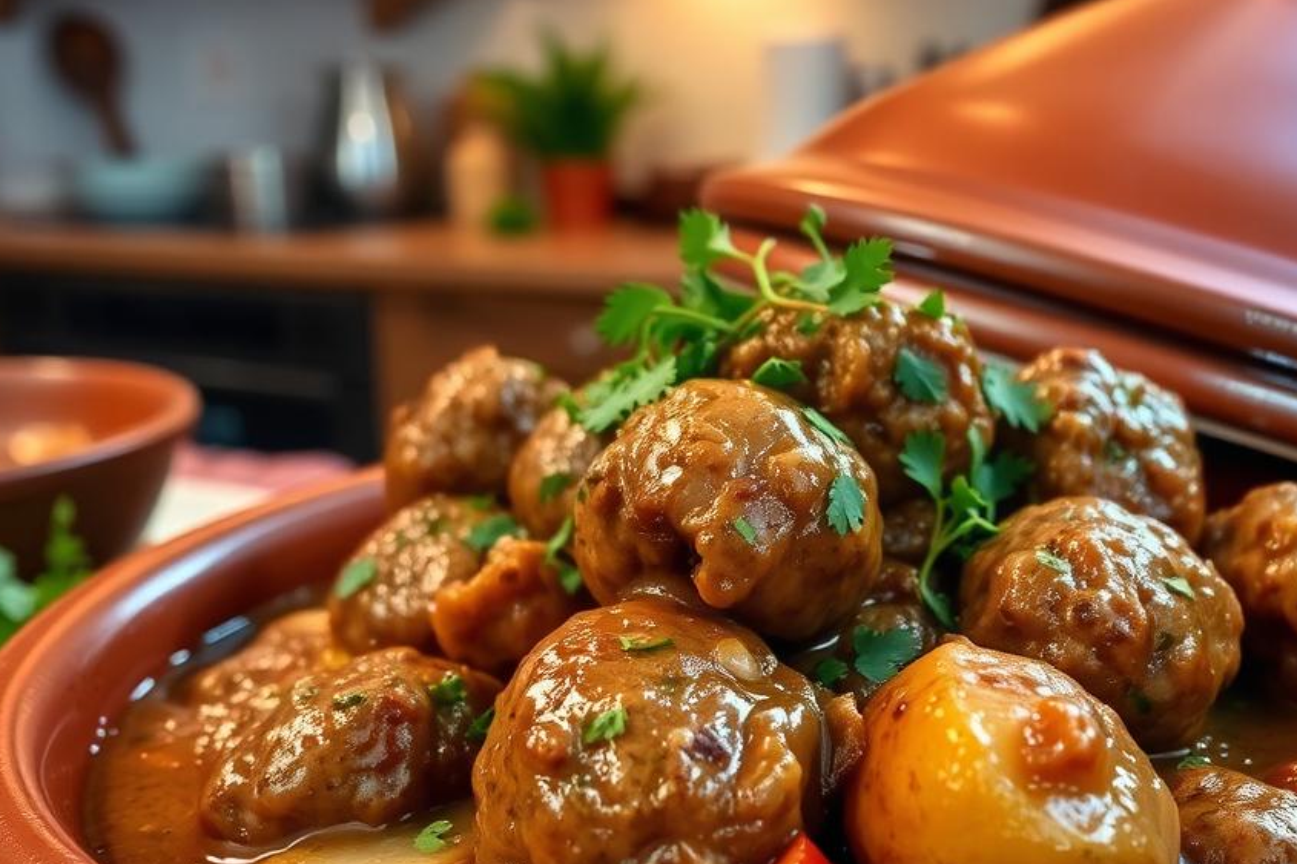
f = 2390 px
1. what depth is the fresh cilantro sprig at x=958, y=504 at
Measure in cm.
39.8 centimetres
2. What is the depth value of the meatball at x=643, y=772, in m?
0.330 metres
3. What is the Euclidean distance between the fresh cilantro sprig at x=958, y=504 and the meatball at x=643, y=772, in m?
0.092 metres
